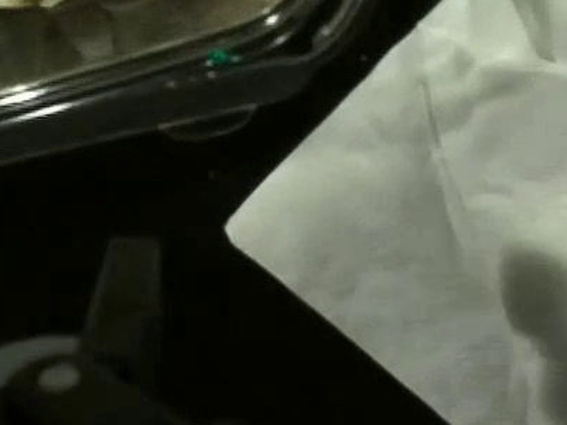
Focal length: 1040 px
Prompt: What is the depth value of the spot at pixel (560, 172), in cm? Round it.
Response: 26

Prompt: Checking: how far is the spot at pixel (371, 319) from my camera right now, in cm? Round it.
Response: 28

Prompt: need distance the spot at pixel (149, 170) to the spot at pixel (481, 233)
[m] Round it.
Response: 0.09

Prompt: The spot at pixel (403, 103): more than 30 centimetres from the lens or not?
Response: nope

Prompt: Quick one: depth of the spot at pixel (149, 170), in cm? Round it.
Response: 27

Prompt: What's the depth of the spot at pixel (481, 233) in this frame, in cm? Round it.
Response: 27

